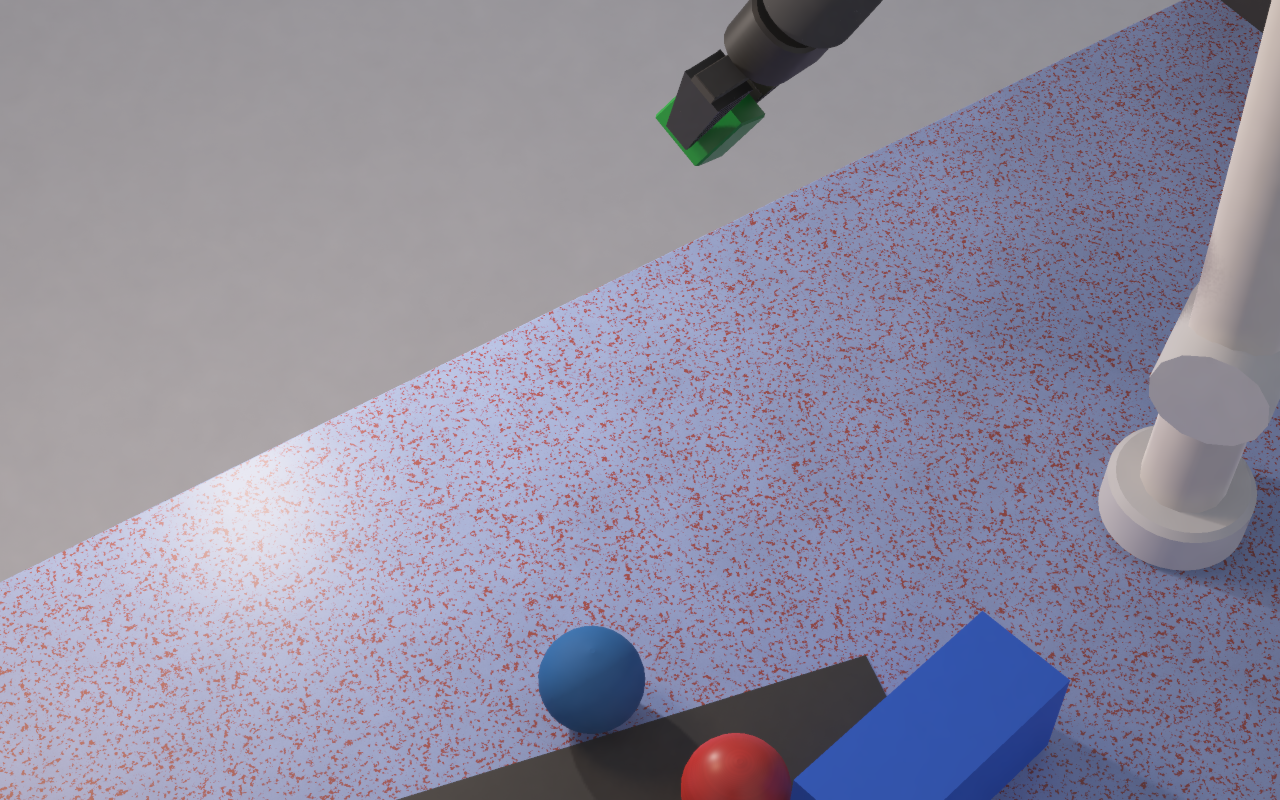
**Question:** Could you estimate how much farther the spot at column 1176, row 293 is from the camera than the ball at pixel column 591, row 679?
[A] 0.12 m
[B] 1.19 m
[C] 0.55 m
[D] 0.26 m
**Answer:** D

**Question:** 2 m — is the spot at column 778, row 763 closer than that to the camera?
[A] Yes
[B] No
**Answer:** A

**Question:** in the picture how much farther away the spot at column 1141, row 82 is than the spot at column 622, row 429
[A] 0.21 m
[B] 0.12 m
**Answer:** A

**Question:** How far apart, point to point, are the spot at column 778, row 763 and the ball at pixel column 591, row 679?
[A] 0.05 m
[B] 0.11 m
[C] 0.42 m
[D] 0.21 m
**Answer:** B

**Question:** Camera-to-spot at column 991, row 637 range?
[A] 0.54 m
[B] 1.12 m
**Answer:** B

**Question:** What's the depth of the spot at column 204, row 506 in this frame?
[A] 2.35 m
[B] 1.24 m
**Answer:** B

